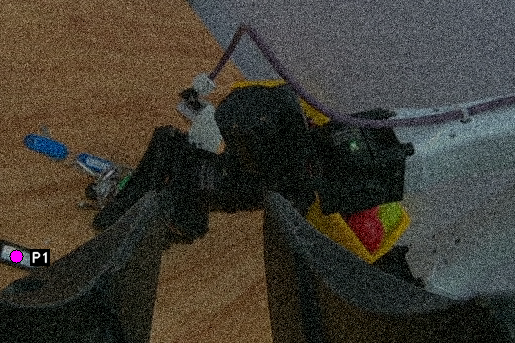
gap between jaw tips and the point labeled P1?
Approximately 12.3 inches.
